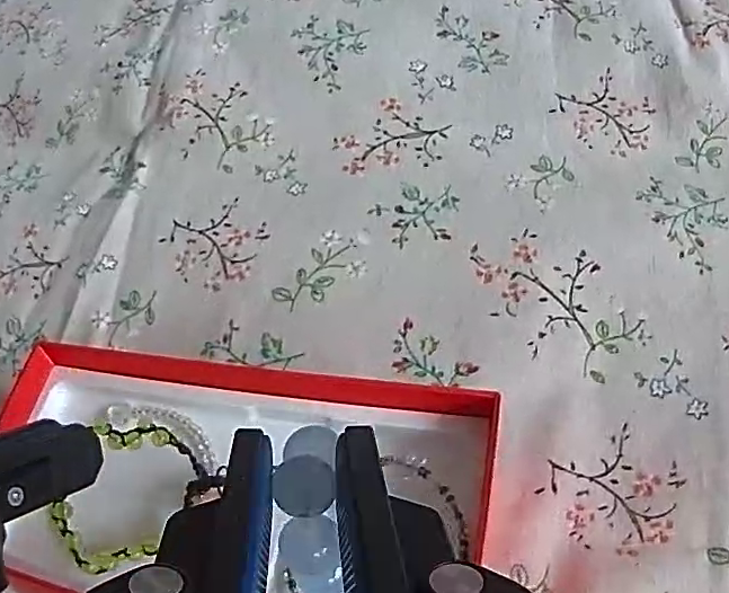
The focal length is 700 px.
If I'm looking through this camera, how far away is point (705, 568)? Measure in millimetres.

Looking through the camera, point (705, 568) is about 212 millimetres away.

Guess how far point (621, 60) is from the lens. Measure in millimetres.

Seen from the camera, point (621, 60) lies at a depth of 348 millimetres.

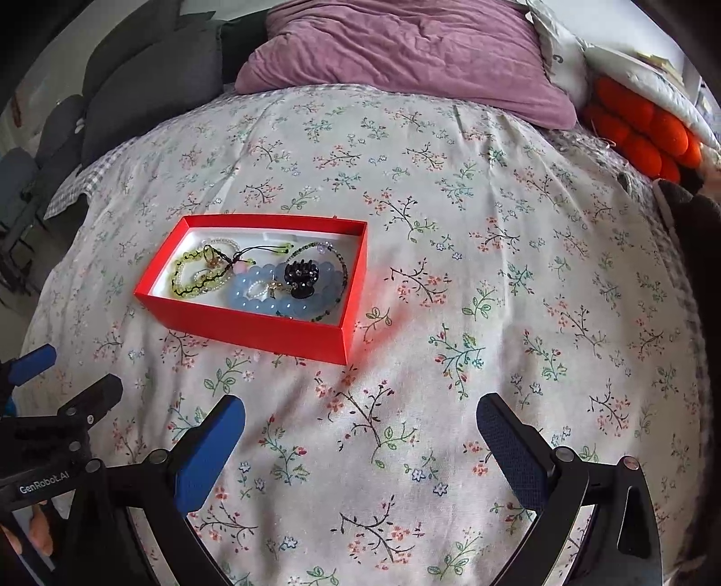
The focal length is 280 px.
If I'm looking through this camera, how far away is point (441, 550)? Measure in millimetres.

Looking through the camera, point (441, 550) is about 126 millimetres away.

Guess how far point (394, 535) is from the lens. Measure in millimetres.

Seen from the camera, point (394, 535) lies at a depth of 134 millimetres.

